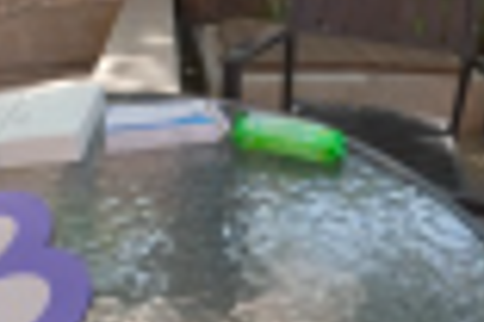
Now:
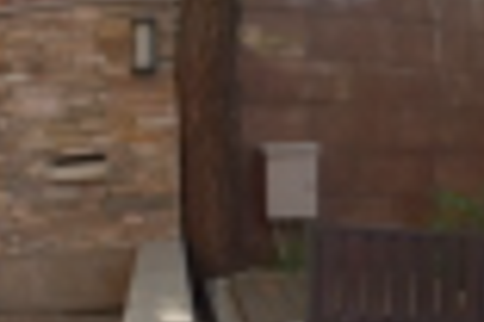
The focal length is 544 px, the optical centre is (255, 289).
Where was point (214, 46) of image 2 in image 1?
out of view
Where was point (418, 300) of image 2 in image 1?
[402, 15]
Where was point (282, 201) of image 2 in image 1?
out of view
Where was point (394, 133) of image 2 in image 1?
out of view
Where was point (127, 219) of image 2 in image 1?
out of view
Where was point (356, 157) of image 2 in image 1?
out of view
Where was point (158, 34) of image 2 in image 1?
out of view
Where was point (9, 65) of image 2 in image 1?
out of view
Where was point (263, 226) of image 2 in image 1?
out of view
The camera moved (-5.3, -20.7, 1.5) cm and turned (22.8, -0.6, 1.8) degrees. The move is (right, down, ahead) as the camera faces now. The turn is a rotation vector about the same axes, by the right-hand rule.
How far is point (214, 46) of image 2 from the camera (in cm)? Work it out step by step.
In image 1: out of view, so can't triangulate
Depth ~ 270.9 cm
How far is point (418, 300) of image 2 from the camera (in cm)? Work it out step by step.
In image 1: (402, 15)
Lens distortion: too large to triangulate
Depth ~ 135.2 cm
